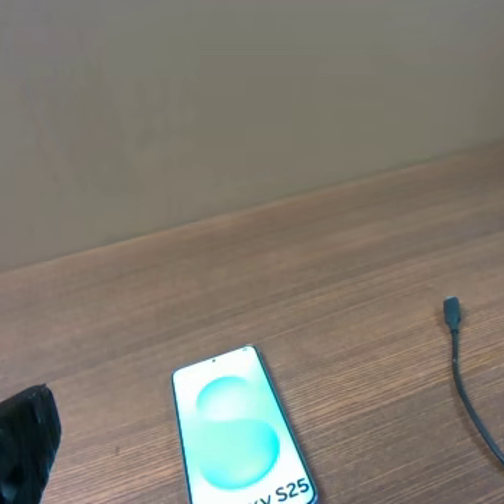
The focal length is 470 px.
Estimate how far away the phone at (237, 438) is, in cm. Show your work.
True size ≈ 6.8 cm
Endpoints: (184, 457), (286, 422)
Size in pixels = √((286 − 184)² + (457 − 422)²) = 108 px
Distance = focal length × true size / size in pixels = 470 × 6.8 / 108 = 29.6 cm
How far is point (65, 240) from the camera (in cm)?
58.4
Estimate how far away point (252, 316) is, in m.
0.424
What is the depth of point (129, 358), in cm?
39.5
